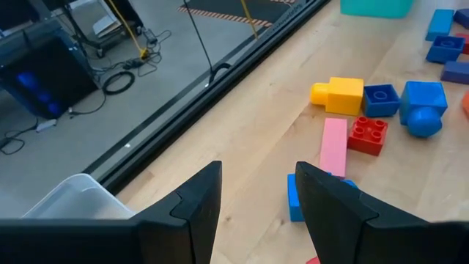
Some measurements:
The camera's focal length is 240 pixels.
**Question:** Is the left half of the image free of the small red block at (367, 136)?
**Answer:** yes

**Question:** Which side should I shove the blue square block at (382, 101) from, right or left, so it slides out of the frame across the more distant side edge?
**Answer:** right

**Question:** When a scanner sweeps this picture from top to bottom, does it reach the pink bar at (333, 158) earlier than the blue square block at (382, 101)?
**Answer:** no

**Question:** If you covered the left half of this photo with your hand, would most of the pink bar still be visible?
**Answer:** yes

